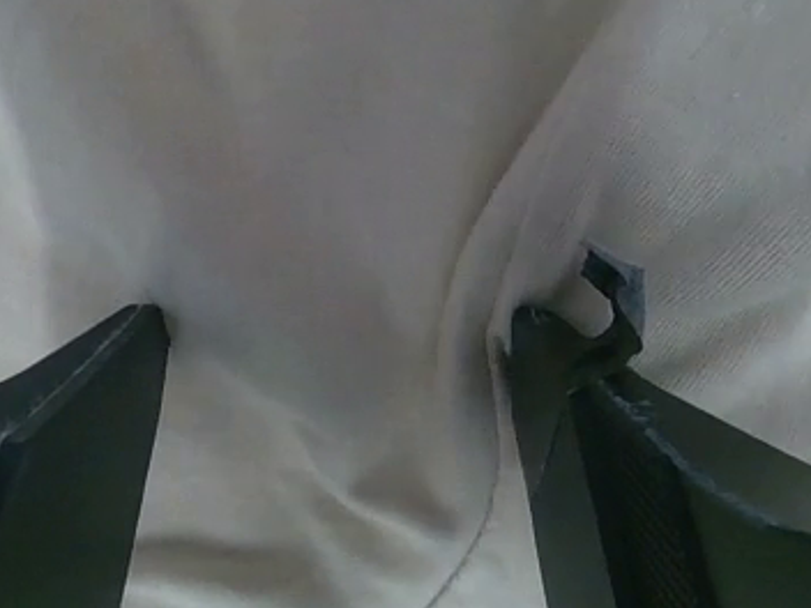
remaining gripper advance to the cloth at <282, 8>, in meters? roughly 0.031 m
